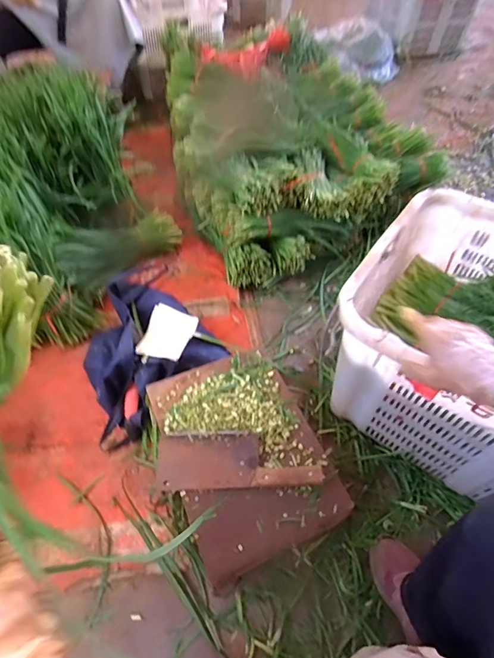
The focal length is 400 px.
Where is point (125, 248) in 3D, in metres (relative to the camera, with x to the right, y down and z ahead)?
(-0.367, -0.241, 1.200)

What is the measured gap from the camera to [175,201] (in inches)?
53.09

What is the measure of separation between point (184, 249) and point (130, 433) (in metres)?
0.626

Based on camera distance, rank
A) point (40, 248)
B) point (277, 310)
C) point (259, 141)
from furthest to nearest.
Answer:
point (259, 141), point (277, 310), point (40, 248)

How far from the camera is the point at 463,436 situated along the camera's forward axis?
665 mm

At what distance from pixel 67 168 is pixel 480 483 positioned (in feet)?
3.968

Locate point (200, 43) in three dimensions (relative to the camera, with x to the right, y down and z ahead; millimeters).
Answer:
(-191, -1181, 1647)

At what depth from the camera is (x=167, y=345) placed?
859 millimetres

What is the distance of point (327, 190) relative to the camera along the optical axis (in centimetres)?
105.2

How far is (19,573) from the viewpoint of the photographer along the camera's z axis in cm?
29.1

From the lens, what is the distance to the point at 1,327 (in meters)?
0.237

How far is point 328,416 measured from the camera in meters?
0.920

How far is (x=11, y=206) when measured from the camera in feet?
2.746

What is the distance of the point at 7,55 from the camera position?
5.103ft

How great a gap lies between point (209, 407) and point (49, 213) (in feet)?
2.238

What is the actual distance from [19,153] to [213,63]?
2.979 feet

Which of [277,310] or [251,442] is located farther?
[277,310]

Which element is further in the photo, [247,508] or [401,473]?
[401,473]

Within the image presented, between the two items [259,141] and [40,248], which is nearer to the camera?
[40,248]

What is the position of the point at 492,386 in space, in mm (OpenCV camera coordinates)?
(252, 59, 409)

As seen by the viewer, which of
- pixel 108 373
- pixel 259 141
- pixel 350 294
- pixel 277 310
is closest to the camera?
pixel 350 294

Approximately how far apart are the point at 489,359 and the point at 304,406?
54.1 centimetres

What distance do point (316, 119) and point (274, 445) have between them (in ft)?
3.599
